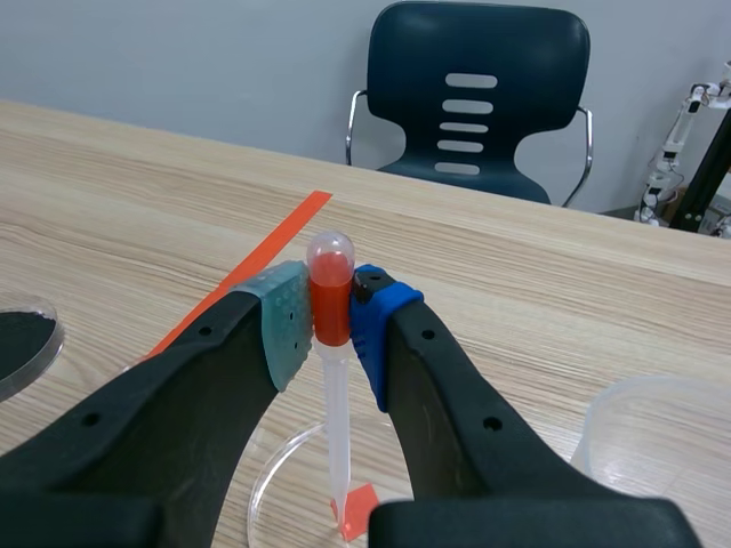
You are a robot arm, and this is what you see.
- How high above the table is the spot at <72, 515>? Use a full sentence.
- Relative to the table, the height of the spot at <72, 515> is 0.170 m.
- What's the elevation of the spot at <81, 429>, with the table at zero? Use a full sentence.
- Relative to the table, the height of the spot at <81, 429> is 0.161 m.
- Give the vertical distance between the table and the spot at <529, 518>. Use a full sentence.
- Measured up from the table, the spot at <529, 518> is at 0.171 m.
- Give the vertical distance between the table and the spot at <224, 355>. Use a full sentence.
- The spot at <224, 355> is 0.150 m above the table.
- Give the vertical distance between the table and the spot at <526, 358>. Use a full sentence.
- Relative to the table, the height of the spot at <526, 358> is 0.000 m.
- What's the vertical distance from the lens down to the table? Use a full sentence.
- The lens's height over the table is 0.216 m.
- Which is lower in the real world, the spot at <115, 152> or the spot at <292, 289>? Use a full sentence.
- The one that's lower is the spot at <115, 152>.
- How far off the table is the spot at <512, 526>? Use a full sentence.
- Relative to the table, the height of the spot at <512, 526> is 0.171 m.
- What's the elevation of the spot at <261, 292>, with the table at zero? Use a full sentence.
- Relative to the table, the height of the spot at <261, 292> is 0.149 m.
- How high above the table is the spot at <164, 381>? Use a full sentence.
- Measured up from the table, the spot at <164, 381> is at 0.158 m.
